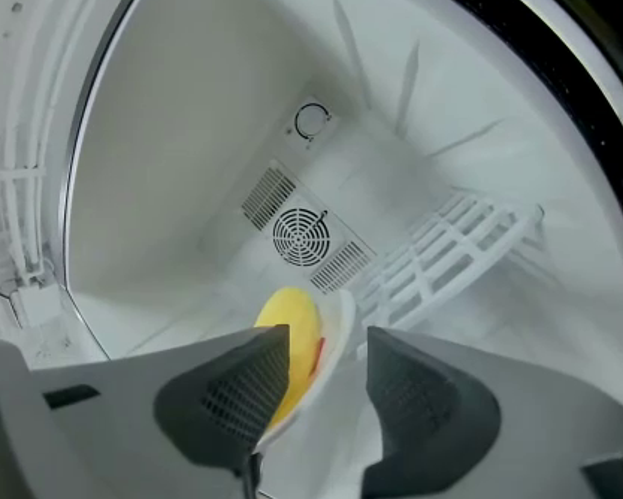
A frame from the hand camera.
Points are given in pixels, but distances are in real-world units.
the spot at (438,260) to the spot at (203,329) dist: 30.6 cm
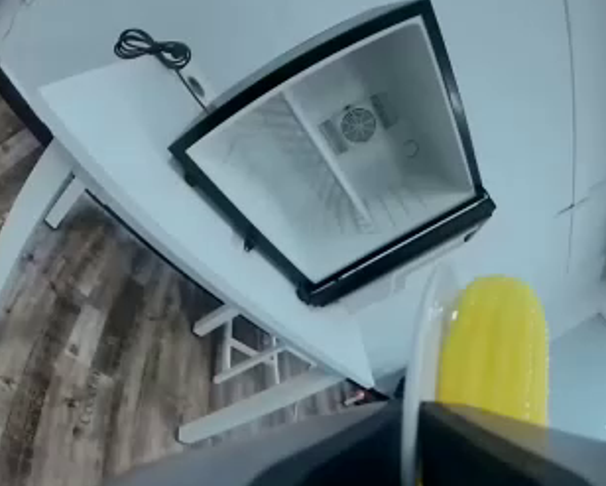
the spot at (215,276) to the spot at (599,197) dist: 225.7 cm
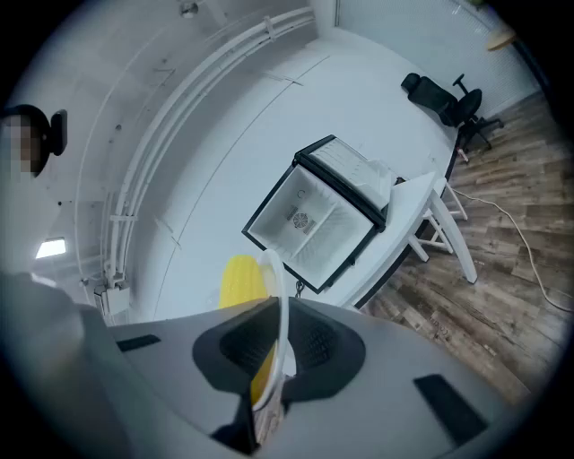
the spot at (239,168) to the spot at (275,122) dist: 61.6 cm
